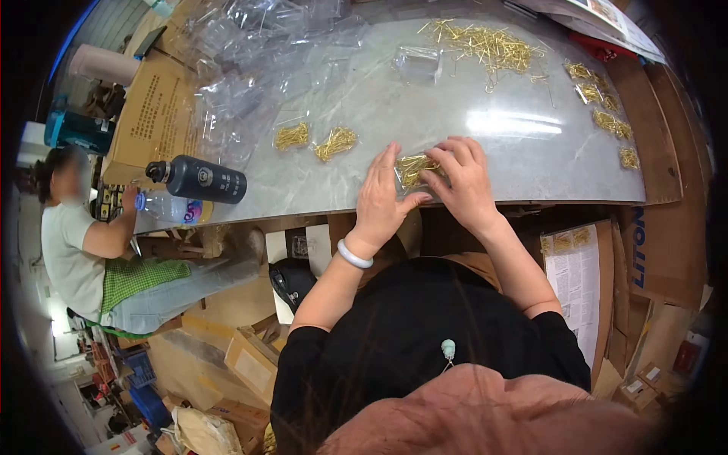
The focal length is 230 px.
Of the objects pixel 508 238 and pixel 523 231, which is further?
pixel 523 231

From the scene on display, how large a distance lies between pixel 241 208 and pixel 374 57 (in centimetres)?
41.5

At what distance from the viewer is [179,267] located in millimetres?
633

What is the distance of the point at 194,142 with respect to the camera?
38.7 centimetres

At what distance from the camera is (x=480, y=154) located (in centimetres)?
29.0

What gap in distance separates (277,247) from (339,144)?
1.540 ft

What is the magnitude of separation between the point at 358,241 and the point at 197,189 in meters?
0.284

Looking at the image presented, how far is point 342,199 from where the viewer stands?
0.384m

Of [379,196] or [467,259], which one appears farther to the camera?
[467,259]

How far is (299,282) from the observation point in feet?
2.051

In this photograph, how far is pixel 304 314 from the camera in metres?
0.357

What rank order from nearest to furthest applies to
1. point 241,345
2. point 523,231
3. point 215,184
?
point 215,184, point 523,231, point 241,345

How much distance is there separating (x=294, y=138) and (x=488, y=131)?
0.347 metres

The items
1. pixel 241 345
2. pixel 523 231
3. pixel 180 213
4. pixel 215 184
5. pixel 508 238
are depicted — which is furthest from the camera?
pixel 241 345

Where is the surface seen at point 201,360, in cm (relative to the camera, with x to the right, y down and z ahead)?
(-132.6, 101.7, 130.2)

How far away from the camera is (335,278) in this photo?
1.138ft

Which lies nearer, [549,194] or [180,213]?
[549,194]

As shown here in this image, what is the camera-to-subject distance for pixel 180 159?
0.268 m

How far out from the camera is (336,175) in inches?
15.19

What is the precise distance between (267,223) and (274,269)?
0.605 m

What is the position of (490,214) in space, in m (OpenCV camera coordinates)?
(0.170, -0.027, 0.290)

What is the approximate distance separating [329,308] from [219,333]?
1.529 m

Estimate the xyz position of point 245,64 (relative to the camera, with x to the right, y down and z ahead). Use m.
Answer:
(-0.292, -0.407, 0.393)
